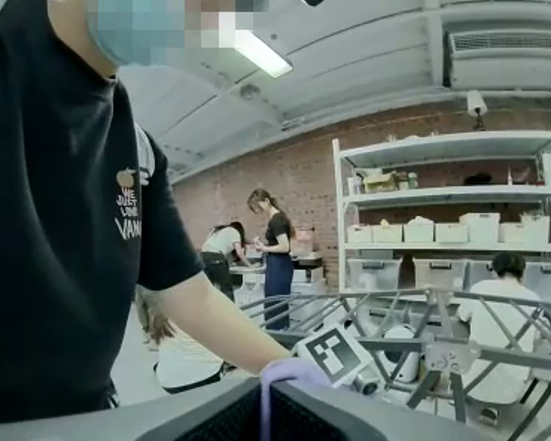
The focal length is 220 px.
- the spot at (148,368) depth value: 1.43 m
- extra depth of the spot at (294,170) over the spot at (395,116): 0.78 m
- the spot at (230,63) z-depth: 2.13 m
- the spot at (325,160) distance from lens: 2.92 m
- closer one (the spot at (322,149), the spot at (195,84)): the spot at (195,84)
- the spot at (294,170) → the spot at (230,63) length: 1.57 m
